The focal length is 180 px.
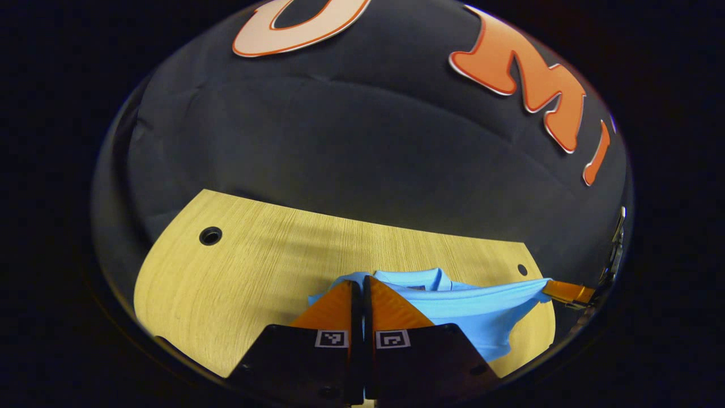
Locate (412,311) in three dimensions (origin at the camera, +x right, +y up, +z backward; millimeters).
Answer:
(30, -69, -87)

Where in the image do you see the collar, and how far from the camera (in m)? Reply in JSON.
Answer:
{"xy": [422, 279], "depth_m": 0.326}

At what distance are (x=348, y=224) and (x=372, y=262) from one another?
0.406 ft

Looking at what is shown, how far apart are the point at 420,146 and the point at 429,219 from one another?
0.215m

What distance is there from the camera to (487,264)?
0.390 m

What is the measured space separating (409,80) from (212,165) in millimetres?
469

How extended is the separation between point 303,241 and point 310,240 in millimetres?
15

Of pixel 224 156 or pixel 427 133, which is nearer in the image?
pixel 427 133

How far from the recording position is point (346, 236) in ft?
1.303

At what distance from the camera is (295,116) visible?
256 millimetres

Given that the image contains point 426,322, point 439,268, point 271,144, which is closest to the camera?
point 426,322

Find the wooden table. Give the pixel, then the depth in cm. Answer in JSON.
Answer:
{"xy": [265, 266], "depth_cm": 28.5}

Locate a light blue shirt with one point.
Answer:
(464, 308)

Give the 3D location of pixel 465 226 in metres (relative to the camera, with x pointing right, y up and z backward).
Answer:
(0.281, -0.058, -0.431)

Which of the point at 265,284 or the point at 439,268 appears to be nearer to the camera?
the point at 265,284

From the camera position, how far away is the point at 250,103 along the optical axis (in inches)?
9.01

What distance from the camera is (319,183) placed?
36.2cm

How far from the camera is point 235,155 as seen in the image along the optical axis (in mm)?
310

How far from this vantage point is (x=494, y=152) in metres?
0.266

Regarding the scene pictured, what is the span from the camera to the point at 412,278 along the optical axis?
1.065 ft
